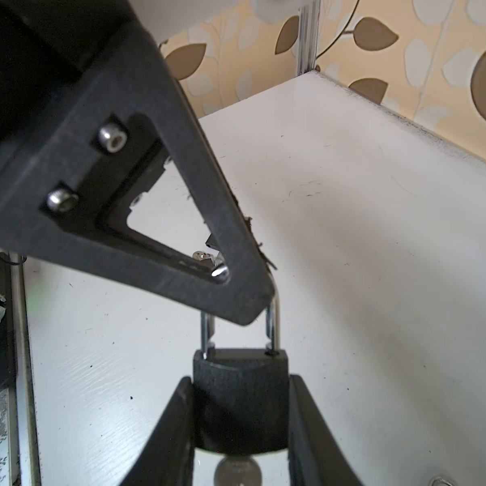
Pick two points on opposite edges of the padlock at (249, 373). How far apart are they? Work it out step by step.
Actual size ≈ 3.1 cm
Edge pixels: (193, 376), (288, 372)
Size in the image = √((288 − 193)² + (376 − 372)²) = 95 px
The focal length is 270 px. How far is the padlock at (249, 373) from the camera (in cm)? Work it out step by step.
Depth = focal length × actual size / size in the image = 270 × 3.1 / 95 = 8.8 cm
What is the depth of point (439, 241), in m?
0.372
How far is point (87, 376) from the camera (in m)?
0.308
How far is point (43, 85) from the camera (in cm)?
6.8
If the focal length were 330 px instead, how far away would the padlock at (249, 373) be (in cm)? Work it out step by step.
Depth = focal length × actual size / size in the image = 330 × 3.1 / 95 = 10.8 cm
